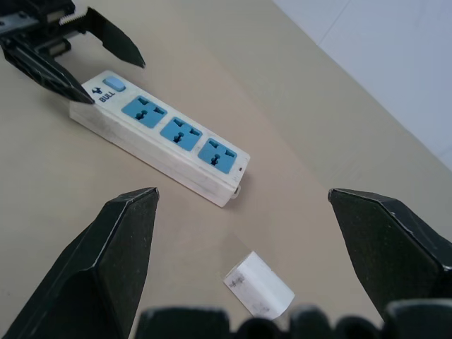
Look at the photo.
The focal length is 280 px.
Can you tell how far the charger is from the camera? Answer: About 20.6 cm
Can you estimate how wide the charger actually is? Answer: About 4.6 cm
